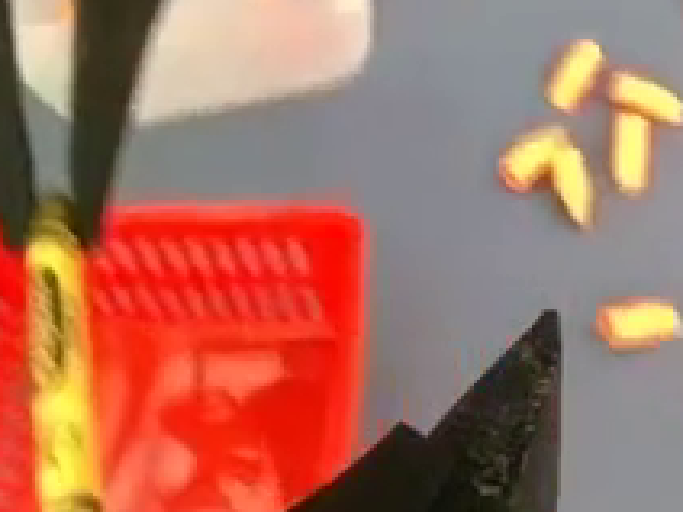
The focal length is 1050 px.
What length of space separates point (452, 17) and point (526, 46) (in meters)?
0.03

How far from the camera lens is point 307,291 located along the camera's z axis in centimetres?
31.3

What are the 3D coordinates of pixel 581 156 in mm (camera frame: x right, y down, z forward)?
(81, -33, 342)

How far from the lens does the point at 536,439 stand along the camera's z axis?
0.07 m

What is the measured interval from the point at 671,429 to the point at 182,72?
0.19 meters

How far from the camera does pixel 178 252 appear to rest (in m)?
0.30

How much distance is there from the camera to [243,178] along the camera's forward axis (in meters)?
0.36

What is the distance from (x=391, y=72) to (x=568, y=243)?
3.52 inches

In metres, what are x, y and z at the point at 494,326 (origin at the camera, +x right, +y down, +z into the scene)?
(0.048, 0.022, 0.324)

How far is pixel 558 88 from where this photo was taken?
34.9cm

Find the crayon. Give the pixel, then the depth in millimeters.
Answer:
(62, 388), 178 millimeters

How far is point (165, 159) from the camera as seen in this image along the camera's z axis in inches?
14.36

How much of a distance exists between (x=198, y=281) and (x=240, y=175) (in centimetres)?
5.7

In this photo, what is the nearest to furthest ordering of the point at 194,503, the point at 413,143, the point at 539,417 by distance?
1. the point at 539,417
2. the point at 194,503
3. the point at 413,143

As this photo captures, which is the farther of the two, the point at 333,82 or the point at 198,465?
the point at 333,82

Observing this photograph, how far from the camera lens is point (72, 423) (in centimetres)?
17.3

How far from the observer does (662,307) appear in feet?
1.02

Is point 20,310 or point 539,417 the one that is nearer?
point 539,417
